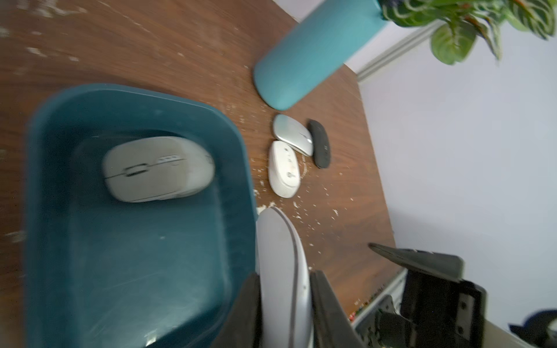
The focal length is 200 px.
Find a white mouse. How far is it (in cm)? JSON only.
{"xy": [157, 168], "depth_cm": 18.3}
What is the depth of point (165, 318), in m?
0.192
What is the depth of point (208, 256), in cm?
23.2
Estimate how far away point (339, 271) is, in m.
0.408
